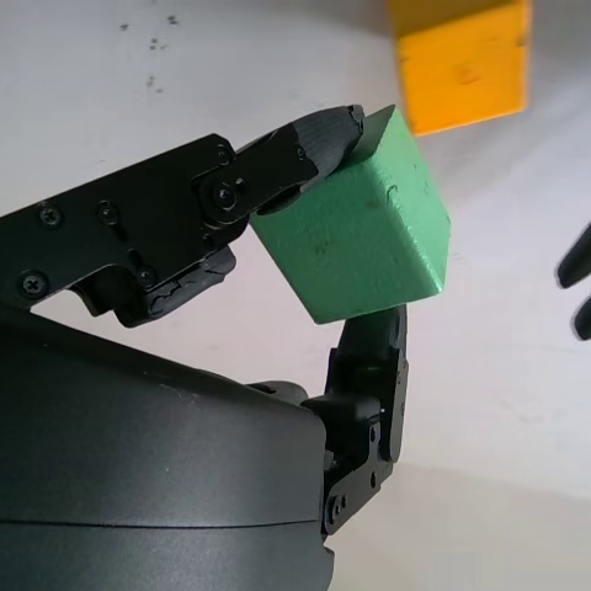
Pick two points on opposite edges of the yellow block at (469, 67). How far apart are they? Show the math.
True size ≈ 5.0 cm
Edge pixels: (399, 67), (527, 67)
Size in pixels = 527 − 399 = 128 px
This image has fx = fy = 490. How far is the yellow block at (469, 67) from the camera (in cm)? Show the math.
Depth = focal length × true size ÷ size in pixels = 490 × 5.0 ÷ 128 = 19.1 cm
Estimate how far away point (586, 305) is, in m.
0.265
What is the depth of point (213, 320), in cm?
49.6
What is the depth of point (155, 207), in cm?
8.8
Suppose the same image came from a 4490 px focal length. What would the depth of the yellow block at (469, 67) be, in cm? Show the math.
Depth = focal length × true size ÷ size in pixels = 4490 × 5.0 ÷ 128 = 175.4 cm
